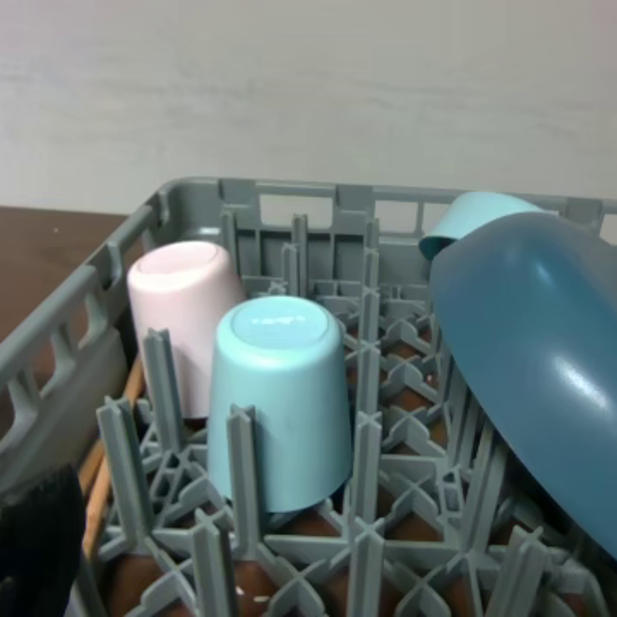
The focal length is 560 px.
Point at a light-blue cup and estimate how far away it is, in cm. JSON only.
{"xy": [278, 360], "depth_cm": 23.2}
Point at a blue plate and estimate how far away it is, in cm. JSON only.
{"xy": [609, 388], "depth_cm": 18.3}
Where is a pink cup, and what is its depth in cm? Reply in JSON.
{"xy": [184, 276], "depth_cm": 29.4}
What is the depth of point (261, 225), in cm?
46.0
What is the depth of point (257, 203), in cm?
45.0
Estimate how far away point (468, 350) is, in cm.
20.4
